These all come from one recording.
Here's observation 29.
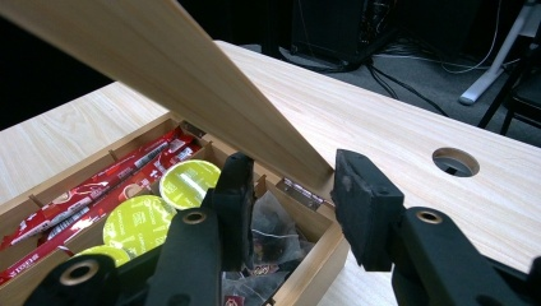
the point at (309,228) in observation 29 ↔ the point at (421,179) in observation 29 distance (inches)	7
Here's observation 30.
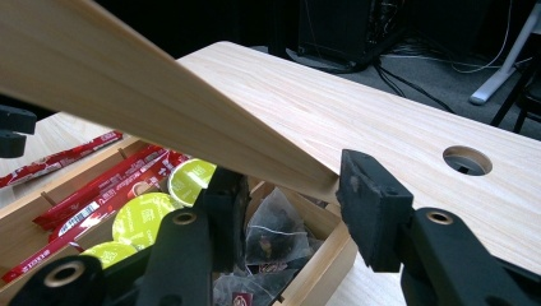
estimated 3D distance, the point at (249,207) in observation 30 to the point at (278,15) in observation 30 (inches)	62
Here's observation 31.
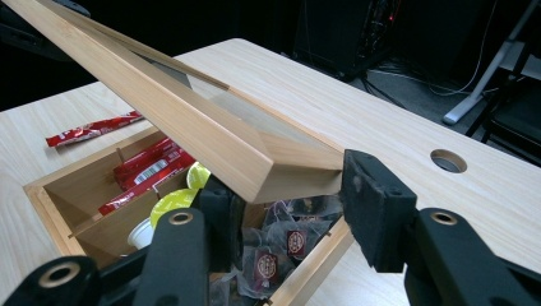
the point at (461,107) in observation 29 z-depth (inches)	57
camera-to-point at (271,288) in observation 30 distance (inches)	7
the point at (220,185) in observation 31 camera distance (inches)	3
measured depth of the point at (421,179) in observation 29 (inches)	12
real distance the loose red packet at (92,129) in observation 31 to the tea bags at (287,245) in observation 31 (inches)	13
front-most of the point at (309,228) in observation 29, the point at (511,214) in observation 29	point at (309,228) in observation 29
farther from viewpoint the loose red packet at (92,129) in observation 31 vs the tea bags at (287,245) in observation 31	loose red packet
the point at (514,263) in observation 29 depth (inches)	9
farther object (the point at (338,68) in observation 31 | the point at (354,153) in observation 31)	point at (338,68) in observation 31
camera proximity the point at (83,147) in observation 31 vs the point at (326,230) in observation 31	point at (326,230) in observation 31
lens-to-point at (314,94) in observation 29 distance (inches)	18
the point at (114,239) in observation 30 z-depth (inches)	8
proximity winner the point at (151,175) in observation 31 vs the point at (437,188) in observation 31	point at (151,175) in observation 31
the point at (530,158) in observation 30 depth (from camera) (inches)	13
